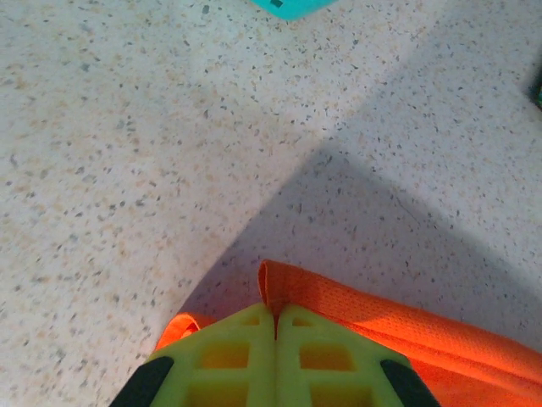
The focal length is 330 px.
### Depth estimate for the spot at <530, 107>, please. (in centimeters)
Approx. 26.6 cm.

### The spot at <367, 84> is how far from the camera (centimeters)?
Approx. 21.2 cm.

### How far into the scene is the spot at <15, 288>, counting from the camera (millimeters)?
Approx. 144 mm.

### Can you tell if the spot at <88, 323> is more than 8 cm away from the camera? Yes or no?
Yes.

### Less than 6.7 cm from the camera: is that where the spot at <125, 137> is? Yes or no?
No.

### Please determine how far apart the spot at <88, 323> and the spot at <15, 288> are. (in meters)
Approx. 0.034 m.

